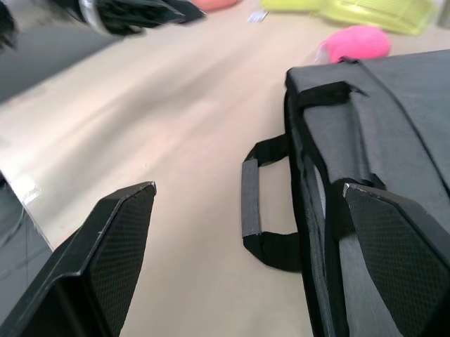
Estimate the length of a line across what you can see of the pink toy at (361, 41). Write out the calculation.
True span ~ 8.4 cm
Opposite edges: (323, 46), (388, 38)
Span in the image = sqrt((388 - 323)**2 + (46 - 38)**2) = 65 px
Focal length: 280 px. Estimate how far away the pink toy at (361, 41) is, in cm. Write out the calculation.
Depth = focal length * true span / span in the image = 280 * 8.4 / 65 = 36.2 cm
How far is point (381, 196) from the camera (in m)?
0.08
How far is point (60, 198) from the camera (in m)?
0.33
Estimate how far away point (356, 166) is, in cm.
19.0
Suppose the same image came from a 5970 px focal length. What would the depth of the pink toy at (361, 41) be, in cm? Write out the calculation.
Depth = focal length * true span / span in the image = 5970 * 8.4 / 65 = 771.5 cm
